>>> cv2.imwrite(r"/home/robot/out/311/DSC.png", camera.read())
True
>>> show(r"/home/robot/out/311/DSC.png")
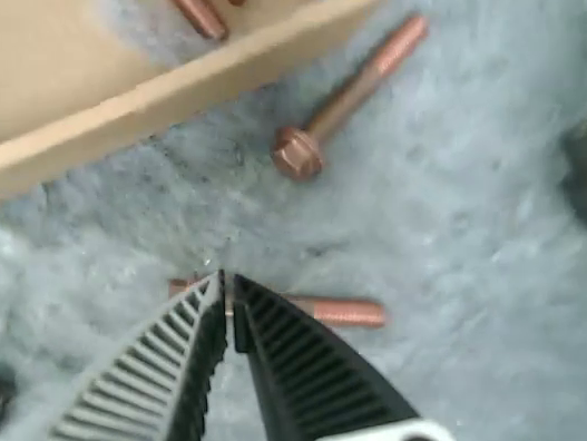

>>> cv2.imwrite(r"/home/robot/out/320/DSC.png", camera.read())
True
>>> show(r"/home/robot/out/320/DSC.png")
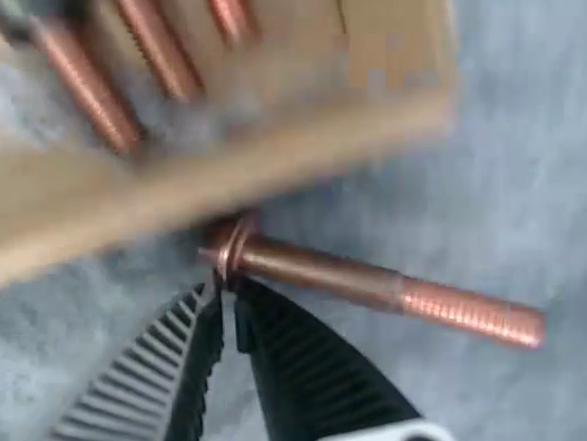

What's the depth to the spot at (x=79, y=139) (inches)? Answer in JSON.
{"result_in": 4.8}
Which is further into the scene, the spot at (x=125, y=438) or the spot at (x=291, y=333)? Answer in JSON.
{"result": "spot at (x=291, y=333)"}
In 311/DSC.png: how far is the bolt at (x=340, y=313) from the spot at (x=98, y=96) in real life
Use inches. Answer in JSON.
{"result_in": 4.0}
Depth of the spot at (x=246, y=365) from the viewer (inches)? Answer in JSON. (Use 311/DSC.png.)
{"result_in": 6.2}
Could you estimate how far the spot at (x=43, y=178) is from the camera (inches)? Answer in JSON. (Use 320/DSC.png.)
{"result_in": 4.8}
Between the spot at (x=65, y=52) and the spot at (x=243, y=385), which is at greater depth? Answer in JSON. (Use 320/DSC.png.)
{"result": "spot at (x=243, y=385)"}
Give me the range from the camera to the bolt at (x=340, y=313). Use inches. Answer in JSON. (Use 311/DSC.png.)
{"result_in": 6.2}
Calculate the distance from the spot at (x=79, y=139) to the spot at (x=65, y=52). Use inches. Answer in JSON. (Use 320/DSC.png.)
{"result_in": 0.9}
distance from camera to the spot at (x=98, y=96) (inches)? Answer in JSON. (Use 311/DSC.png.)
{"result_in": 6.1}
